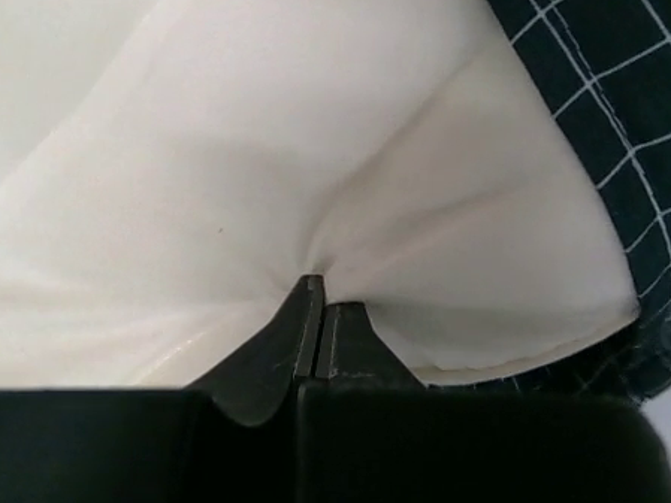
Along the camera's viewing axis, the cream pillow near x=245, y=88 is 6.3 in out.
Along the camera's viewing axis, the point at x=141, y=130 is 6.6 in out.
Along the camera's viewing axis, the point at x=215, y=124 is 6.5 in out.
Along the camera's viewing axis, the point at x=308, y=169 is 6.6 in out.
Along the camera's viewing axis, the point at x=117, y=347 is 7.7 in out.
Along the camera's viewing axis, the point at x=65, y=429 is 1.3 in out.
